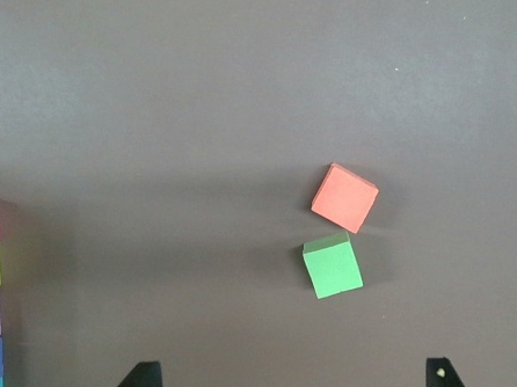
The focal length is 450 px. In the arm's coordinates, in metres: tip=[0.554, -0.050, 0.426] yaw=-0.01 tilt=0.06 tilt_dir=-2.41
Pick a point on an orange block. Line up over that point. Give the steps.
Orange block: pixel (343, 199)
Going straight down, the gripper lands at: (326, 204)
Error right in the image ≈ 0.021 m
Error up in the image ≈ 0.005 m
Image right, in the arm's axes = (cos(yaw), sin(yaw)) = (cos(-0.01), sin(-0.01)) = (1.000, -0.010)
Image up, in the arm's axes = (-sin(yaw), cos(yaw)) = (0.010, 1.000)
Move = error right · image right + error up · image up = 0.021 · (1.000, -0.010) + 0.005 · (0.010, 1.000) = (0.021, 0.005) m
Goal = tip + move = (0.554, -0.050) + (0.021, 0.005) = (0.575, -0.045) m
Length of the move = √(0.021² + 0.005²) = 0.022 m
Lined up before the move (within 0.02 m)? 0.022 ≥ 0.02, so no
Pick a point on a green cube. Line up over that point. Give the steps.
Green cube: pixel (330, 263)
Going straight down, the gripper lands at: (326, 204)
Error right in the image ≈ 0.005 m
Error up in the image ≈ -0.073 m
Image right, in the arm's axes = (cos(yaw), sin(yaw)) = (cos(-0.01), sin(-0.01)) = (1.000, -0.010)
Image up, in the arm's axes = (-sin(yaw), cos(yaw)) = (0.010, 1.000)
Move = error right · image right + error up · image up = 0.005 · (1.000, -0.010) + (-0.073) · (0.010, 1.000) = (0.004, -0.073) m
Goal = tip + move = (0.554, -0.050) + (0.004, -0.073) = (0.558, -0.123) m
Length of the move = √(0.004² + (-0.073)²) = 0.073 m
Lined up before the move (within 0.02 m)? 0.073 ≥ 0.02, so no
